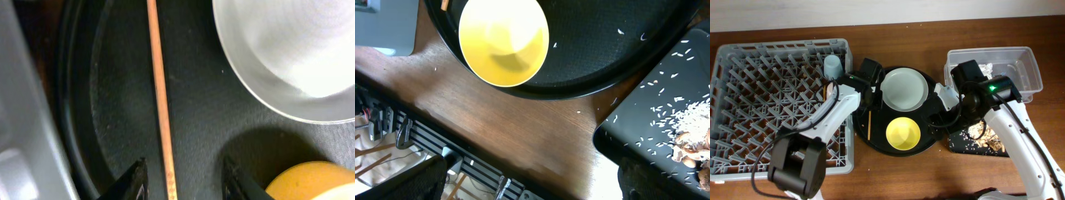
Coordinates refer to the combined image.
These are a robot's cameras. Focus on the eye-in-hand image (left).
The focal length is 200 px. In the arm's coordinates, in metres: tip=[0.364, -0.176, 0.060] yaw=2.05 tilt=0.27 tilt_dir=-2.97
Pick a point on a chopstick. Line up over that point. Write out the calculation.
Chopstick: at (160, 97)
Where the gripper would land: (178, 123)
Error right in the image ≈ -0.014 m
Error up in the image ≈ 0.022 m
Image right, in the arm's axes = (cos(yaw), sin(yaw)) = (cos(2.05), sin(2.05)) = (-0.461, 0.887)
Image up, in the arm's axes = (-sin(yaw), cos(yaw)) = (-0.887, -0.461)
Move = error right × image right + error up × image up = -0.014 × (-0.461, 0.887) + 0.022 × (-0.887, -0.461) = (-0.013, -0.023) m
Target = tip + move = (0.364, -0.176) + (-0.013, -0.023) = (0.351, -0.199) m
Length of the move = √((-0.013)² + (-0.023)²) = 0.026 m
Lined up to begin with (within 0.02 m)? 0.026 ≥ 0.02, so no
